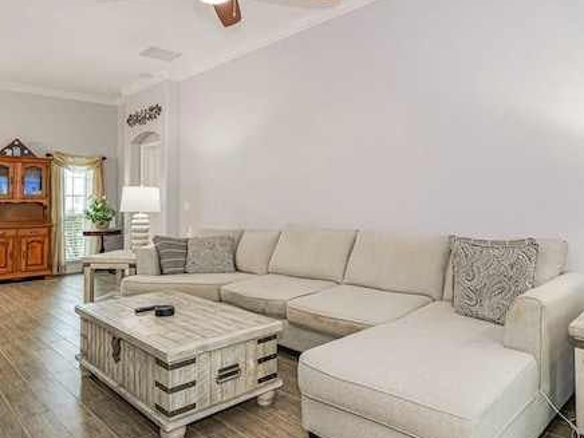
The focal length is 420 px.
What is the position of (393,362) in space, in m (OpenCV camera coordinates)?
(0.42, 0.59, 1.71)

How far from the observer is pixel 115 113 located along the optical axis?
7.43 metres

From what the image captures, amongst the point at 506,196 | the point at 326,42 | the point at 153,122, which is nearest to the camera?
the point at 506,196

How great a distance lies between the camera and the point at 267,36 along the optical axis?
4383 mm

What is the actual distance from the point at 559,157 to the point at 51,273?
676 centimetres

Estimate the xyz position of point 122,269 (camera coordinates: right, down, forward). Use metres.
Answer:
(-1.78, 0.54, 4.49)

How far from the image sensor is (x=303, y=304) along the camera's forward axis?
2.80m

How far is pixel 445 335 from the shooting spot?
200 cm

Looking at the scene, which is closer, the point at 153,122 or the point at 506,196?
the point at 506,196

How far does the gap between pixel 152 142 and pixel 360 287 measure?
15.9 feet

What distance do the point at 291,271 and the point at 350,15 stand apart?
232 centimetres

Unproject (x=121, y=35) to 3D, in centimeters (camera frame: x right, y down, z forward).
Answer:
(-182, -196, 449)

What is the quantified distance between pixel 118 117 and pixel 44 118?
113cm

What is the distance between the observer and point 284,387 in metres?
2.64

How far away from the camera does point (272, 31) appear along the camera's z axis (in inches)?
169

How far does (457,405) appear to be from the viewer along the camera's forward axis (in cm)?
141

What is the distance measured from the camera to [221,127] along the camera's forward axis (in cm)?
513

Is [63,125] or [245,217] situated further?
[63,125]

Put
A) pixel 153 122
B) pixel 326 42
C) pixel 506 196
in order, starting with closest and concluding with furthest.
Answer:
pixel 506 196 → pixel 326 42 → pixel 153 122

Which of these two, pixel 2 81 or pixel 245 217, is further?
pixel 2 81

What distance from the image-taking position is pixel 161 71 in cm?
575

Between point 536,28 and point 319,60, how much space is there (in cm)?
189

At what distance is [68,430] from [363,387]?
1.58m
